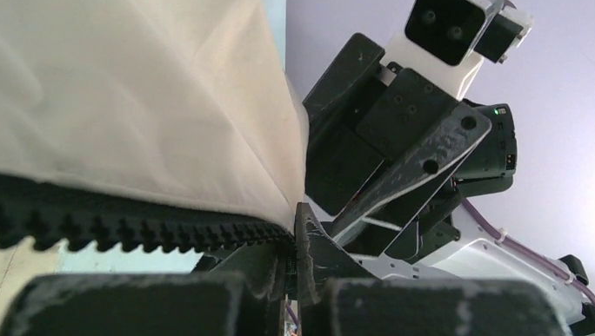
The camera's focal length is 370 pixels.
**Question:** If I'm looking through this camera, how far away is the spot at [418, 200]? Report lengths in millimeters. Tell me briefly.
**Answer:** Seen from the camera, the spot at [418, 200] lies at a depth of 200 mm.

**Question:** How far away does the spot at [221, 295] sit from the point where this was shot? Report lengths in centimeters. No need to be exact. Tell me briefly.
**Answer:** The distance from the camera to the spot at [221, 295] is 3 cm.

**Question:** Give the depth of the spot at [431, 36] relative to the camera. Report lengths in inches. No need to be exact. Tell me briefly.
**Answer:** Along the camera's viewing axis, the spot at [431, 36] is 9 in out.

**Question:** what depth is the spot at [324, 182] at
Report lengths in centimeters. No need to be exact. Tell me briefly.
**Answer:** Looking through the camera, the spot at [324, 182] is about 23 cm away.

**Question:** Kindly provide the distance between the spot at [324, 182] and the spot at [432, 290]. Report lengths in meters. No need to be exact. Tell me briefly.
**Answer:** distance from the spot at [324, 182] to the spot at [432, 290] is roughly 0.19 m

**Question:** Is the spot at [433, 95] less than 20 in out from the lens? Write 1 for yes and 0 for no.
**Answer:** 1

